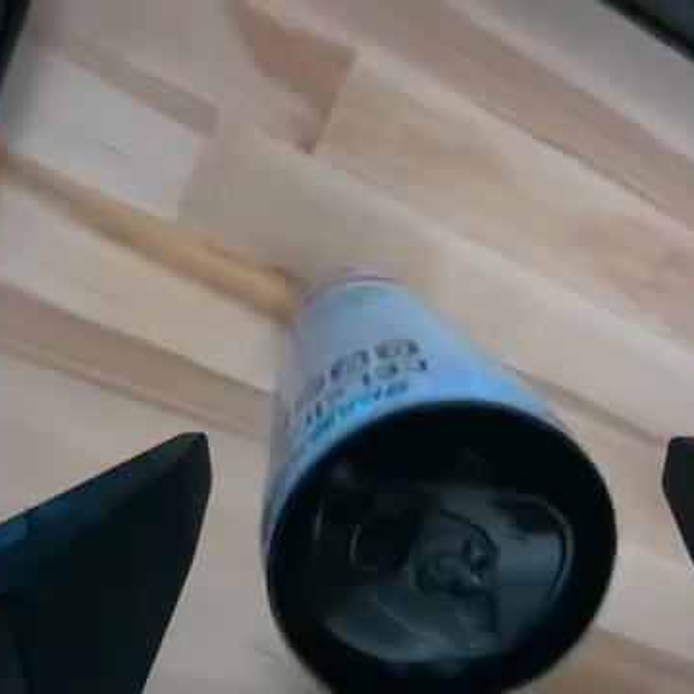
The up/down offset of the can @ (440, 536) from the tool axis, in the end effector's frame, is 0.7 centimetres down.
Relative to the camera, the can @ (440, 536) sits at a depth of 10.1 centimetres.
